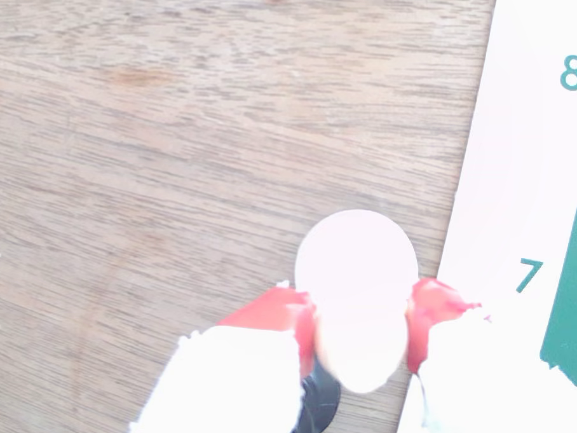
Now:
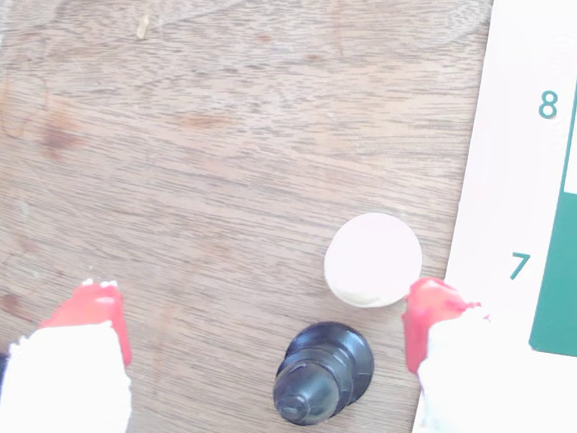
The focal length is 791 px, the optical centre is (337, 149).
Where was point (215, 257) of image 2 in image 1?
[146, 248]
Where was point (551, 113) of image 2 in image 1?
[575, 84]
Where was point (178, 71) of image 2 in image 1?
[108, 14]
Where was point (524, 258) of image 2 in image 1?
[535, 266]
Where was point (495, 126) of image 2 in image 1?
[505, 97]
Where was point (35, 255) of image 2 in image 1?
out of view
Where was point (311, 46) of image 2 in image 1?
out of view
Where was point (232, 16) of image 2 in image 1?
out of view
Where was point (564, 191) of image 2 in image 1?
out of view
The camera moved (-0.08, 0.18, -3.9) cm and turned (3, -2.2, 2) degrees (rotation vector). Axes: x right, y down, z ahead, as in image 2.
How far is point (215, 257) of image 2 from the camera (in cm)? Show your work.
Same point in image 1: (146, 248)
Lens distortion: too large to triangulate
Depth ≈ 18.2 cm
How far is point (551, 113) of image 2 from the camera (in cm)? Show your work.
Same point in image 1: (575, 84)
Lens distortion: too large to triangulate
Depth ≈ 17.2 cm
